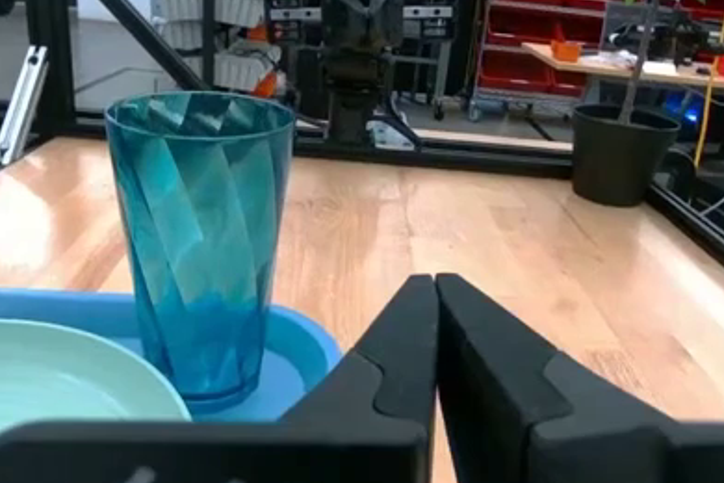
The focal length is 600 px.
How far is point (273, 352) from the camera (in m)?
0.370
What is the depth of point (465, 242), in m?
0.566
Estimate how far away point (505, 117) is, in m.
4.598
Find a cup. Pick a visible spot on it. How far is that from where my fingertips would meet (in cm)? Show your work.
Where the fingertips would meet: pixel (431, 296), depth ≈ 10.9 cm
Cup: pixel (197, 142), depth ≈ 25.5 cm
Forward = object depth - fingertip depth = 25.5 - 10.9 = 14.6 cm
Right of the fingertips ≈ -8.6 cm
Down from the fingertips ≈ -4.1 cm
Total distance = √(forward² + right² + down²) = √(14.6² + (-8.6)² + (-4.1)²) = 17.4 cm
